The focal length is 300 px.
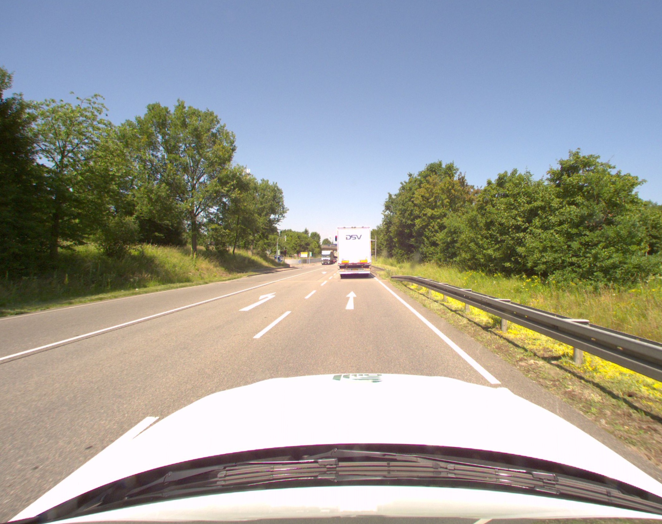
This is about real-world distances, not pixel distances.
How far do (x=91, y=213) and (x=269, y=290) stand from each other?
10.4 meters

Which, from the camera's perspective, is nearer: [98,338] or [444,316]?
[98,338]

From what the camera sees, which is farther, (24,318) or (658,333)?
(24,318)

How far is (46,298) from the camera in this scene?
12.5 m

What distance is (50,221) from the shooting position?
14.9 meters

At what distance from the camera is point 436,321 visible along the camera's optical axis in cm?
715

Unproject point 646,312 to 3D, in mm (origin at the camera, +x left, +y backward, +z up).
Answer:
(-5867, -5181, -932)

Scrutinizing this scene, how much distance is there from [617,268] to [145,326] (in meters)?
12.1

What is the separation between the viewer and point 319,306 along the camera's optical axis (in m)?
9.82

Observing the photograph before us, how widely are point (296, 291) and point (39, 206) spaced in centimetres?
1144

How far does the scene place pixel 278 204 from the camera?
4941 cm

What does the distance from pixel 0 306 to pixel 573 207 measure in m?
19.4

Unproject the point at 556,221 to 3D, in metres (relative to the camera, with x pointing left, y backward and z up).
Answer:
(-7.77, -9.81, 1.37)

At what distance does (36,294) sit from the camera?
1320 centimetres

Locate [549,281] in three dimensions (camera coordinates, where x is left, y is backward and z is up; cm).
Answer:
(-690, -901, -59)

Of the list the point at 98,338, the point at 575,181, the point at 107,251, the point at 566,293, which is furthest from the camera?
the point at 107,251

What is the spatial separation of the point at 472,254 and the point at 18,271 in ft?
68.6

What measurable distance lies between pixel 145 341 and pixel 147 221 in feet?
122

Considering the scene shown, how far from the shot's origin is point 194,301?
1169cm

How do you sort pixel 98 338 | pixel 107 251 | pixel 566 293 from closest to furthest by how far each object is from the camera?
pixel 98 338 < pixel 566 293 < pixel 107 251

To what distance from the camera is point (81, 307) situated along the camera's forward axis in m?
10.7

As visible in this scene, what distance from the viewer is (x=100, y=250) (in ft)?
68.7

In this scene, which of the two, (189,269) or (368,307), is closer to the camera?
(368,307)
